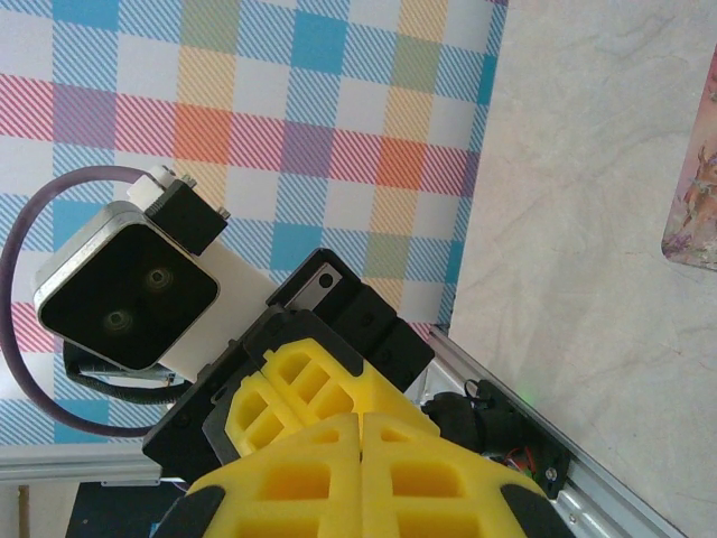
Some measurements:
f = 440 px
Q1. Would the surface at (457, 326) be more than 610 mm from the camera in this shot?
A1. Yes.

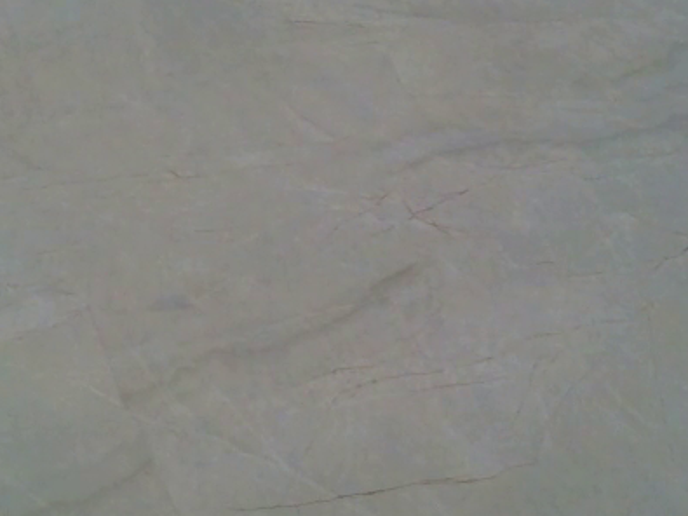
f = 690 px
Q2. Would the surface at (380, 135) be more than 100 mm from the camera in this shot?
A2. Yes.

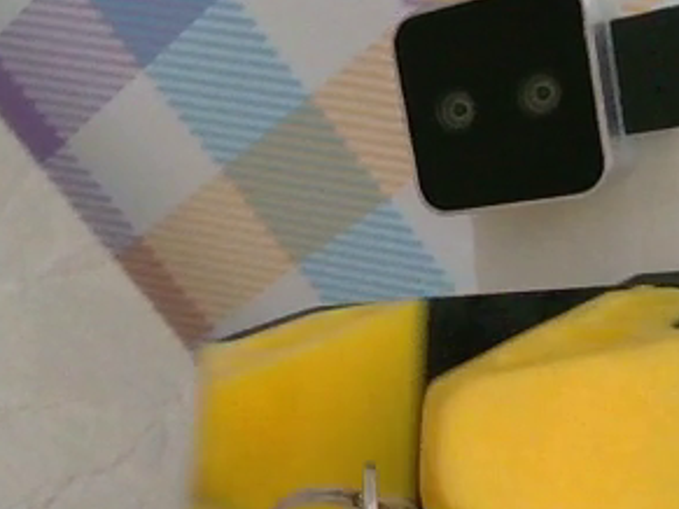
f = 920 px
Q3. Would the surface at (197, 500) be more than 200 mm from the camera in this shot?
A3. No.

